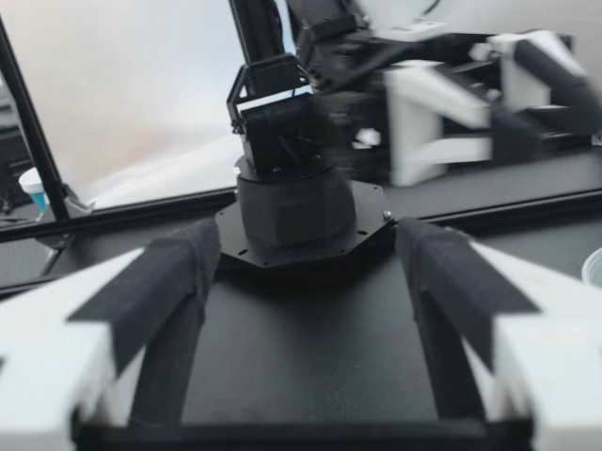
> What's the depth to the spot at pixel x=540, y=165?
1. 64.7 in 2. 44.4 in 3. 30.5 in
3.
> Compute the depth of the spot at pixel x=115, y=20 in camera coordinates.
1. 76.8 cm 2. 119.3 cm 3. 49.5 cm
1.
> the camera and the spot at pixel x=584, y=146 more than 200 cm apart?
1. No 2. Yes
1.
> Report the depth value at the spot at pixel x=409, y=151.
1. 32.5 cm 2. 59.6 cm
1.
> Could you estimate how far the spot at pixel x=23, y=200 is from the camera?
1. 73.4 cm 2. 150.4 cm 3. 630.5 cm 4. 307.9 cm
4.
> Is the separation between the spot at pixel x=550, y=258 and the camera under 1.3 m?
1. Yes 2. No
1.
